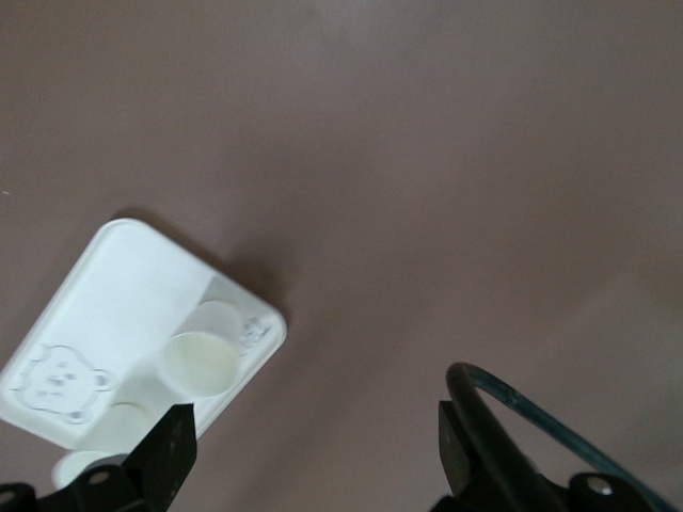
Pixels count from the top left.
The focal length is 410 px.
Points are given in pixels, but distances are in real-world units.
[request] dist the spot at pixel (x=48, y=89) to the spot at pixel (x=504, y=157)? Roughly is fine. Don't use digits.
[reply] Seventeen inches
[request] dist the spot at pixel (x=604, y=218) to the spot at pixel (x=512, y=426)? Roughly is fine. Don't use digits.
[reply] Twelve inches
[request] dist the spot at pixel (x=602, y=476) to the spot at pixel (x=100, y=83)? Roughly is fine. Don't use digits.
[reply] Seventeen inches
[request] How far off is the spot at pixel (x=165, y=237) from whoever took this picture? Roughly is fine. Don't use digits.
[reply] Seventeen inches
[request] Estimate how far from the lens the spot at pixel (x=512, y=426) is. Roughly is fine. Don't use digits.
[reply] Twenty-two inches
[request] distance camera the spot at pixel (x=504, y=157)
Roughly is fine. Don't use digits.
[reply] Sixteen inches
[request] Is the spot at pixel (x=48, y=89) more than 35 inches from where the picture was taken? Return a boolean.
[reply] False
